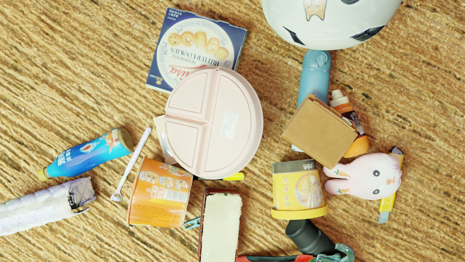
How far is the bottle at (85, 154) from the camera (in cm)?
74.8
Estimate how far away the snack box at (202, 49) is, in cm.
73.7
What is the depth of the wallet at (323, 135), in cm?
67.6
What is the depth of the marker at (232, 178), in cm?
76.5
